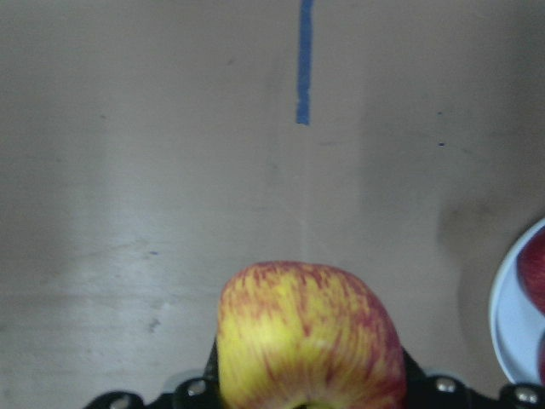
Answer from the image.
**Question:** Let me know the depth of the point at x=508, y=274.
(1) 12.3 inches
(2) 22.0 inches
**Answer:** 1

**Question:** Figure out whether the point at x=448, y=179 or the point at x=328, y=341 is nearer the camera.
(1) the point at x=328, y=341
(2) the point at x=448, y=179
**Answer:** 1

**Question:** Please tell me the depth of the point at x=271, y=95 as seen from the camera.
(1) 44.3 inches
(2) 85.4 inches
(3) 11.9 inches
(4) 22.9 inches
**Answer:** 3

